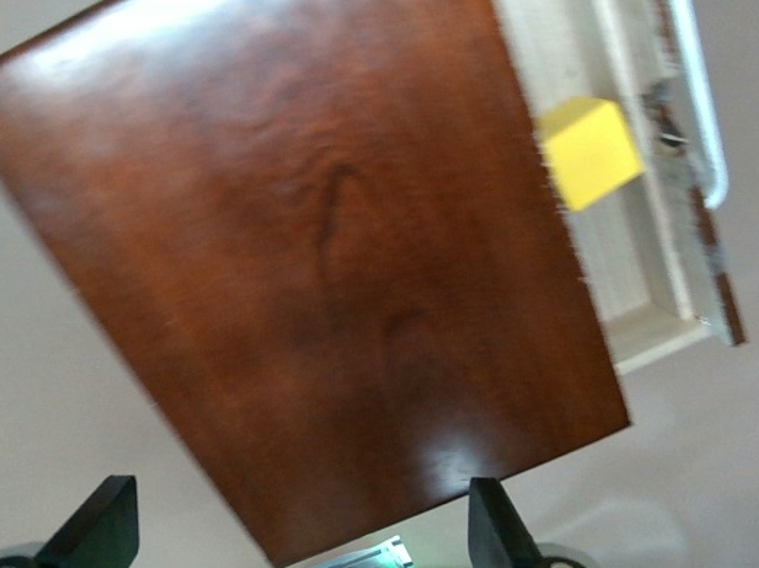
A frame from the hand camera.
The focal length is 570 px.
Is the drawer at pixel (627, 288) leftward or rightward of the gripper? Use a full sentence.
From the hand's current position, the drawer at pixel (627, 288) is to the right.
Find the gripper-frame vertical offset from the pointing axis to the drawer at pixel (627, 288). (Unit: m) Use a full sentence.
The gripper's vertical error to the drawer at pixel (627, 288), expressed in its own frame, is 0.033 meters up.
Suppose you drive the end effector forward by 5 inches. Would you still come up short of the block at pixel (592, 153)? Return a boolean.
True
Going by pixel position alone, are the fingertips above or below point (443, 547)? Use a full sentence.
The fingertips appear above point (443, 547) in the camera image.
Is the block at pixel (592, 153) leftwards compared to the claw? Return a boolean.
False
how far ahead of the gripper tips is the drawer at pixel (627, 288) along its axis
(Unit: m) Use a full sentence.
The drawer at pixel (627, 288) lies ahead of the gripper tips, along the gripper axis, by 0.252 meters.
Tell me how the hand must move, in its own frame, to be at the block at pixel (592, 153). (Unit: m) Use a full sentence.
The TCP reaches the block at pixel (592, 153) after a tool-frame translation of 0.164 meters right, 0.122 meters up and 0.190 meters forward.
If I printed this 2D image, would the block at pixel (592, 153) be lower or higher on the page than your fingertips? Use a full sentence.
In the 2D image, the block at pixel (592, 153) appears higher than the fingertips.
